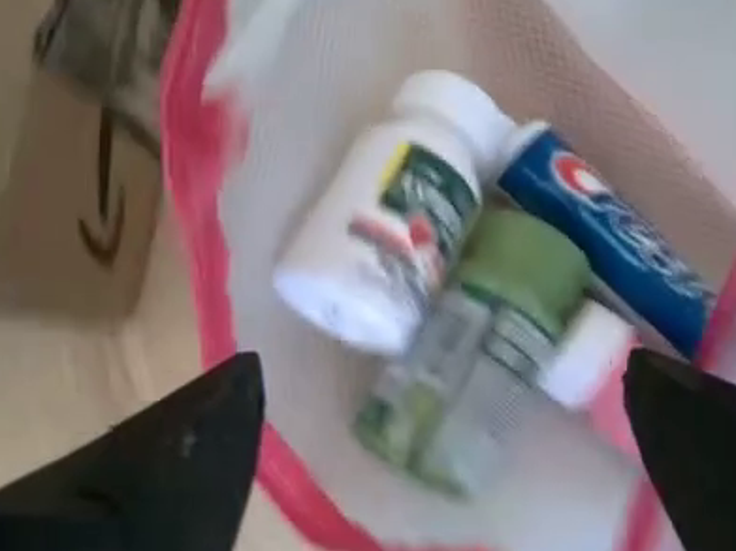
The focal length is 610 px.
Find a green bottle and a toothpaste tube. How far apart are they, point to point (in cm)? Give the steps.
Green bottle: at (486, 326), depth ≈ 20.6 cm
Toothpaste tube: at (608, 232), depth ≈ 22.1 cm
Offset in the image plane ≈ 5.7 cm
Depth offset = 22.1 − 20.6 = 1.5 cm
Distance = √(offset in the image plane² + depth offset²) = √(5.7² + 1.5²) = 5.9 cm
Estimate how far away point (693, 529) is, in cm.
8.1
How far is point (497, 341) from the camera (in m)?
0.206
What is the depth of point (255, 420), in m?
0.093
